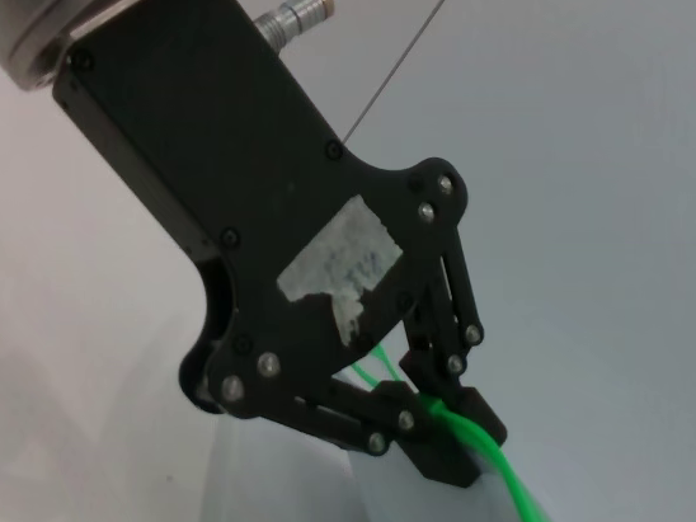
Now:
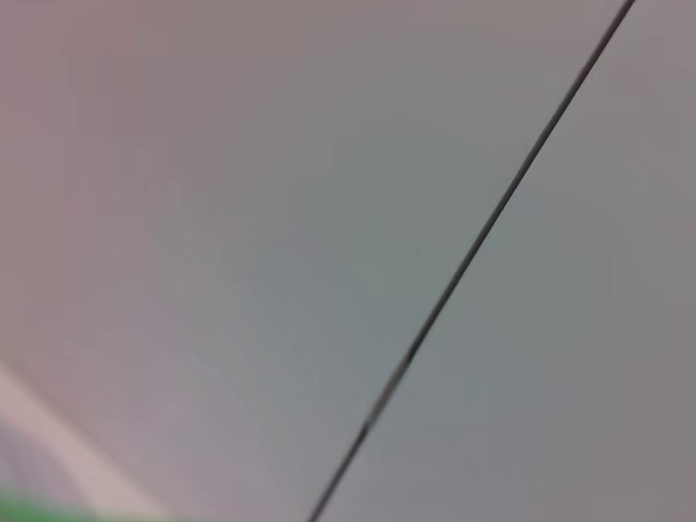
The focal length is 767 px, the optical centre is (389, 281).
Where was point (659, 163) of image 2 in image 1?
out of view
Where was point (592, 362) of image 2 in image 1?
out of view
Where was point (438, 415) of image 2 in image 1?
out of view
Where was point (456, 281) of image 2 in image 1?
out of view
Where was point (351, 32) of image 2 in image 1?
out of view
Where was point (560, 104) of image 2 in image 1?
out of view
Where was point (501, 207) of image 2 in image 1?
out of view
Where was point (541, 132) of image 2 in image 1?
out of view
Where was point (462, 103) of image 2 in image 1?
out of view
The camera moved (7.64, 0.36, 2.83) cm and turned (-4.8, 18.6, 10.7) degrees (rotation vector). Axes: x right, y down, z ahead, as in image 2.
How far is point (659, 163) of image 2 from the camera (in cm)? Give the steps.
Match in image 1: out of view, so can't triangulate
Depth ~ 37.3 cm
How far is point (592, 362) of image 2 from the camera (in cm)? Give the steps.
Match in image 1: out of view, so can't triangulate
Depth ~ 38.5 cm
